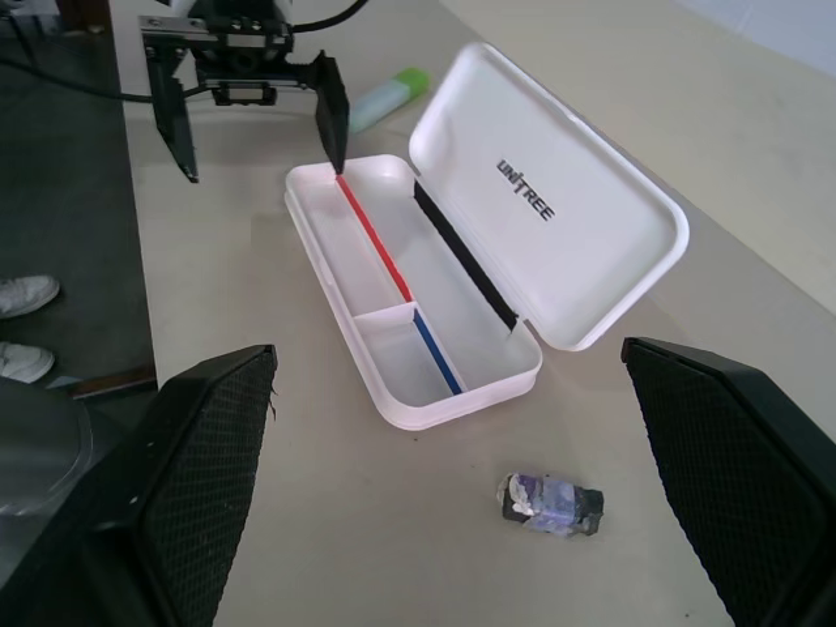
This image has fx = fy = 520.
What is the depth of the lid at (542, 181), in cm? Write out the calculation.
Actual span ~ 9.2 cm
Edges: (472, 252), (594, 130)
Span in the image = sqrt((594 - 472)**2 + (252 - 130)**2) = 173 px
Depth = focal length * actual span / span in the image = 520 * 9.2 / 173 = 27.7 cm
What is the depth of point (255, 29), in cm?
26.9
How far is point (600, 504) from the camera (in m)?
0.212
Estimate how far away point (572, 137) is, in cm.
26.1
